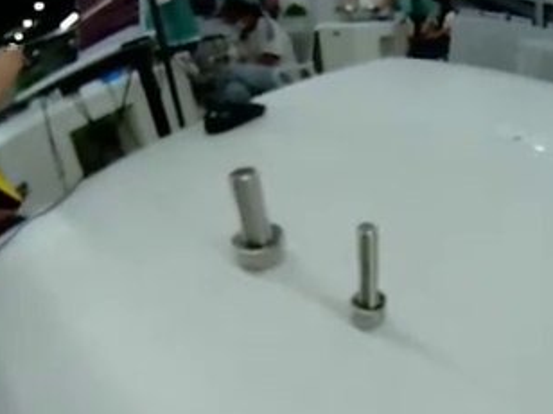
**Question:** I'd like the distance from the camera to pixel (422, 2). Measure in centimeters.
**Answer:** 331

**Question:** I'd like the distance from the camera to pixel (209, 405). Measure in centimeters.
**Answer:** 17

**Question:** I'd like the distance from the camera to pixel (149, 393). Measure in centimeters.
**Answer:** 18

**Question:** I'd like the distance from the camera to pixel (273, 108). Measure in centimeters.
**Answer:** 65

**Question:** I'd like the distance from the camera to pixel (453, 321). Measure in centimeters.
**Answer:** 19

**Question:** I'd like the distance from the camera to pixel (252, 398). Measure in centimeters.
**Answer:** 17

